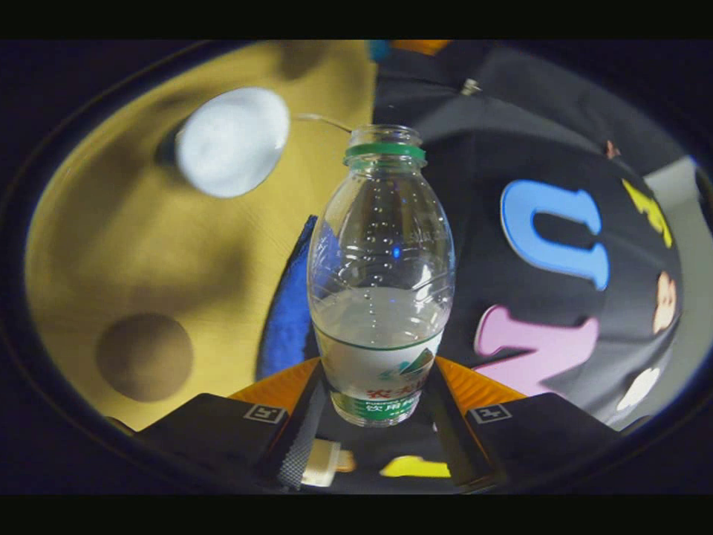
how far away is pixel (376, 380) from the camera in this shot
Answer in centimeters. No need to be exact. That's 10 cm.
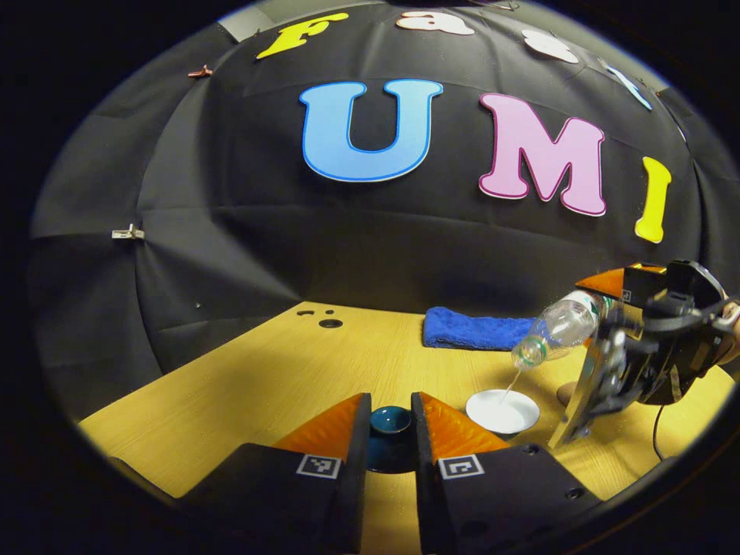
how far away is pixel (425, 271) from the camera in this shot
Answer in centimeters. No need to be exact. That's 54 cm.
